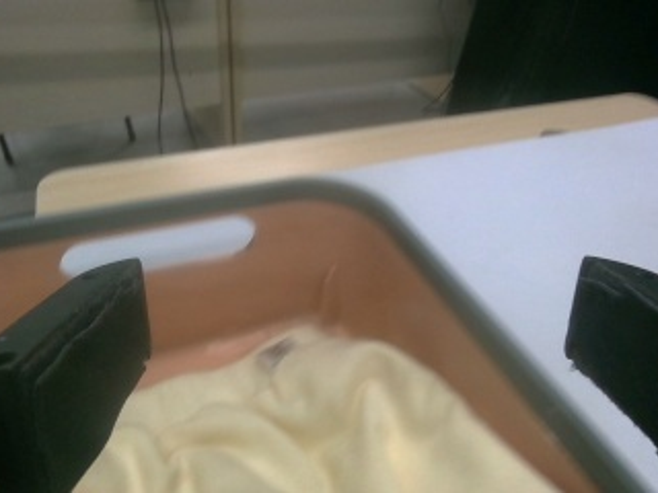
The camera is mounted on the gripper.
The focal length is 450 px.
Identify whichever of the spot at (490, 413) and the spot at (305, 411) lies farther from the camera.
the spot at (305, 411)
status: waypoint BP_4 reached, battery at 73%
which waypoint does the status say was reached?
waypoint BP_4
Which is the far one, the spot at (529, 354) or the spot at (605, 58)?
the spot at (605, 58)
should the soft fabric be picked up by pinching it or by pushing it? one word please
pinching
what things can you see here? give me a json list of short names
["bin", "cloth", "table", "gripper fingers", "cables"]
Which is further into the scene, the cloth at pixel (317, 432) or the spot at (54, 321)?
the cloth at pixel (317, 432)
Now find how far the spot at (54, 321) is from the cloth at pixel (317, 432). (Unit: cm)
14.6 centimetres
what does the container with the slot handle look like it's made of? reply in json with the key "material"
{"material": "plastic"}
